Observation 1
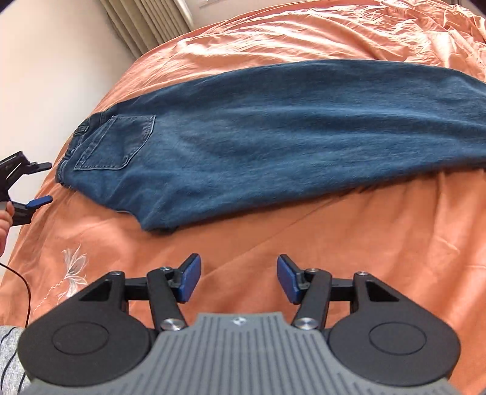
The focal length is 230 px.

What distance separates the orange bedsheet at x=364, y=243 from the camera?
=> The distance from the camera to the orange bedsheet at x=364, y=243 is 13.4 cm.
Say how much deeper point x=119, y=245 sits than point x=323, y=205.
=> The additional distance from the camera to point x=119, y=245, beyond point x=323, y=205, is 3.5 cm.
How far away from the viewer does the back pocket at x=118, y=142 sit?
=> The picture puts the back pocket at x=118, y=142 at a depth of 31.2 cm.
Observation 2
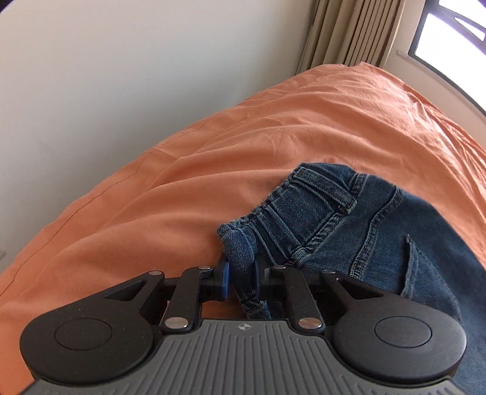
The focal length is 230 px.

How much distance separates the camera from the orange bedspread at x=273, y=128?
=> The orange bedspread at x=273, y=128 is at a depth of 25.2 cm.
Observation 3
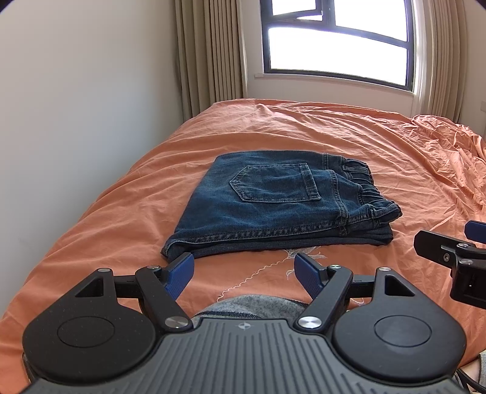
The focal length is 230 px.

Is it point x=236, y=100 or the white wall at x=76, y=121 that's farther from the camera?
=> Of point x=236, y=100 and the white wall at x=76, y=121, the more remote from the camera is point x=236, y=100.
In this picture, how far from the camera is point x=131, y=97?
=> Point x=131, y=97 is at a depth of 105.2 cm.
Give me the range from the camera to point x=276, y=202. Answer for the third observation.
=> Looking through the camera, point x=276, y=202 is about 32.0 cm away.
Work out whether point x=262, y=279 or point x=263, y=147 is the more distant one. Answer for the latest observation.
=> Checking point x=262, y=279 against point x=263, y=147, the farther from the camera turns out to be point x=263, y=147.
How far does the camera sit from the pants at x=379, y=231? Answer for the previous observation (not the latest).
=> The pants at x=379, y=231 are at a depth of 15.4 cm.
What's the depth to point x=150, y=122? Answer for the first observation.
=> The depth of point x=150, y=122 is 31.6 cm.
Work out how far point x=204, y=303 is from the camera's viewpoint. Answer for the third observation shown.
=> The depth of point x=204, y=303 is 21.2 cm.
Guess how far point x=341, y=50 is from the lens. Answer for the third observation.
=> The camera is separated from point x=341, y=50 by 147.9 cm.
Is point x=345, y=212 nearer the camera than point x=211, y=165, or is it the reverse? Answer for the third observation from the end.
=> Of point x=345, y=212 and point x=211, y=165, the one in front from the camera's view is point x=345, y=212.
